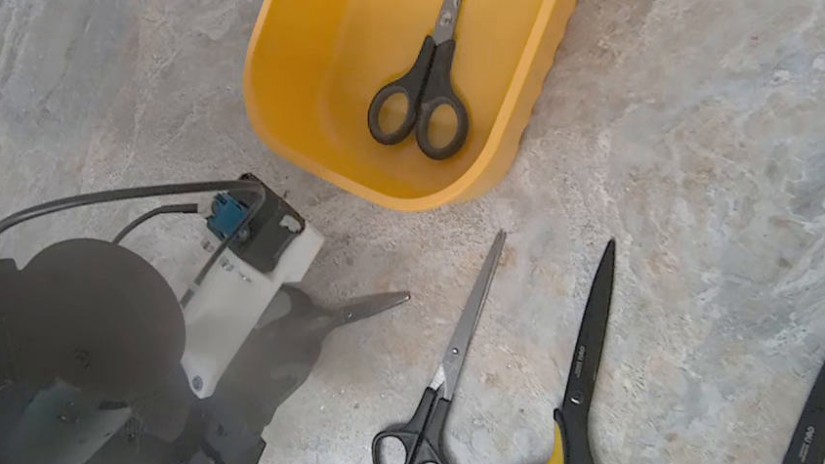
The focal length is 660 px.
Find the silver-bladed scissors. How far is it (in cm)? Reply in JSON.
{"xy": [418, 435], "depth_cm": 37.9}
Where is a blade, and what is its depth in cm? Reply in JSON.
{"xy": [482, 280], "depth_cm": 37.9}
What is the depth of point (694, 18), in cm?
34.3
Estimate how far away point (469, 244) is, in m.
0.385
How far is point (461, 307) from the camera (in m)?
0.383
